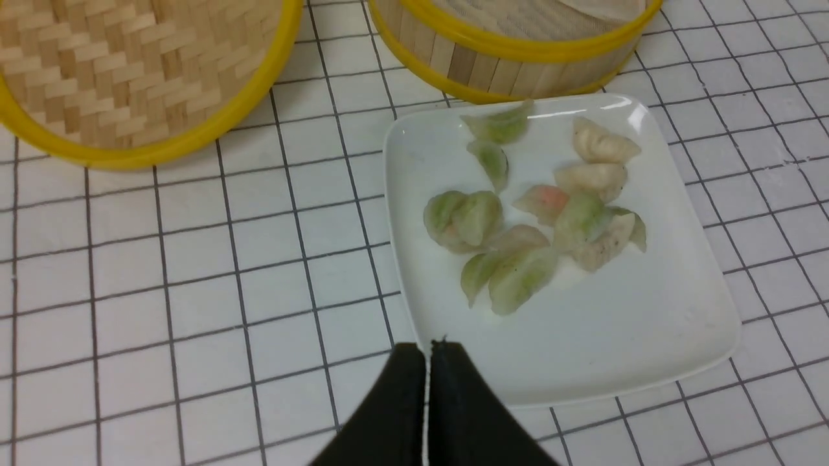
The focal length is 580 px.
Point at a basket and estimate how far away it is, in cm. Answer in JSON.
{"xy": [488, 66], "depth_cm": 45.7}
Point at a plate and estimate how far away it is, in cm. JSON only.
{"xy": [623, 329], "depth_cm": 42.3}
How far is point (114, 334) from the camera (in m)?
0.39
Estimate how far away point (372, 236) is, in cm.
43.7
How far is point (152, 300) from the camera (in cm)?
39.9
